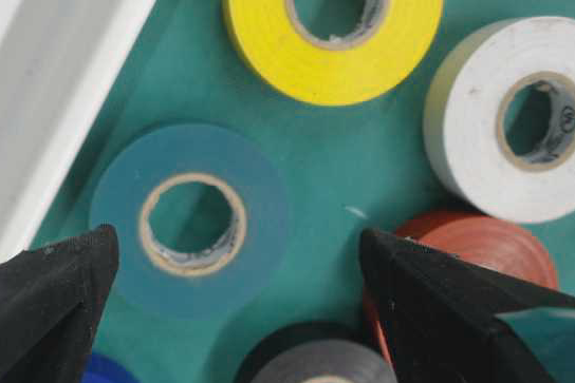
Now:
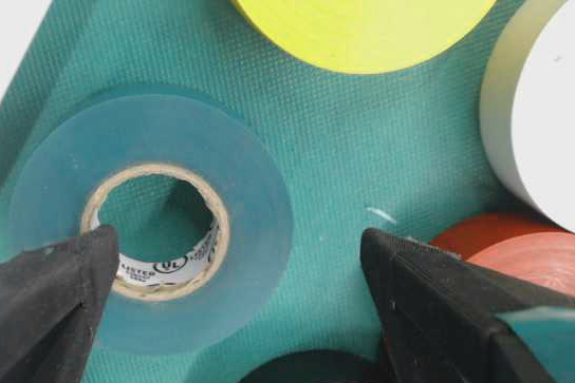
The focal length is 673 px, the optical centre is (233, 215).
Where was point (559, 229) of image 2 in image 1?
[486, 216]
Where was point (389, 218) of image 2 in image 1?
[362, 215]
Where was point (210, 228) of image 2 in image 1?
[232, 221]
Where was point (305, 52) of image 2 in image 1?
[296, 92]
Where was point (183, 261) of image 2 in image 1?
[211, 247]
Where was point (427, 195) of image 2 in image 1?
[389, 196]
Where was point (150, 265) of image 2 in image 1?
[186, 253]
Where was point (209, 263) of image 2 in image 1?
[231, 247]
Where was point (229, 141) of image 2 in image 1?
[245, 156]
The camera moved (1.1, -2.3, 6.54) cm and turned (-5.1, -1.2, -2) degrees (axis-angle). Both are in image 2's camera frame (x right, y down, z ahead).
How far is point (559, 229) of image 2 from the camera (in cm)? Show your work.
Same point in image 1: (486, 216)
Lens distortion: small
Without the rotation = (486, 216) rotated by (5.1, 1.2, 2) degrees = (504, 165)
Parallax in y = 165 − 229 = -64 px
Pixels from centre = 165 − 215 = -50 px
Depth = (focal length × move down − pixels from centre × move ahead) ÷ parallax = (673 × (-2.3) − (-50) × 6.54) ÷ (-64) = (-1547.9 − (-327)) ÷ (-64) = -1220.9 ÷ (-64) = 19.1 cm
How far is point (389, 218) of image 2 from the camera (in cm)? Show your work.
Same point in image 1: (362, 215)
Lens distortion: small
Without the rotation = (362, 215) rotated by (5.1, 1.2, 2) degrees = (378, 160)
Parallax in y = 160 − 218 = -58 px
Pixels from centre = 160 − 215 = -55 px
Depth = (focal length × move down − pixels from centre × move ahead) ÷ parallax = (673 × (-2.3) − (-55) × 6.54) ÷ (-58) = (-1547.9 − (-359.7)) ÷ (-58) = -1188.2 ÷ (-58) = 20.5 cm
